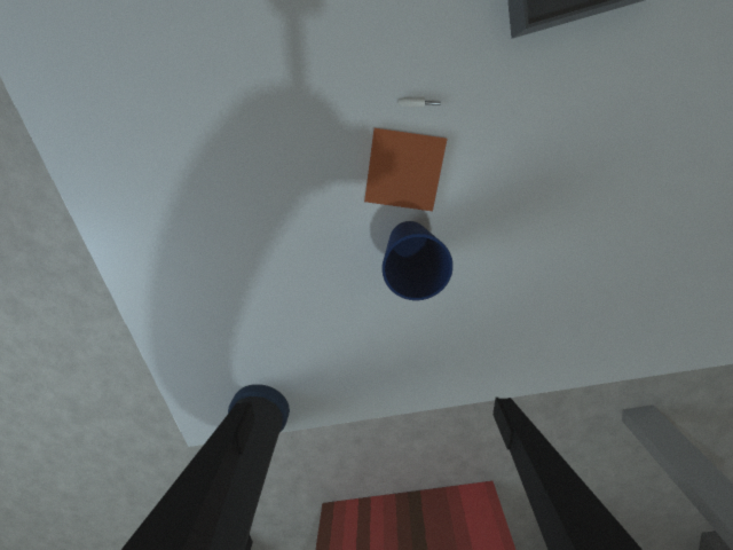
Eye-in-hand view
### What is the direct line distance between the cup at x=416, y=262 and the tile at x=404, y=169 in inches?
~4 in

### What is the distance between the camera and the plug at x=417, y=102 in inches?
~16 in

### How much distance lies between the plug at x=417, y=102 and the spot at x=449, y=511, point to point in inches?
~65 in

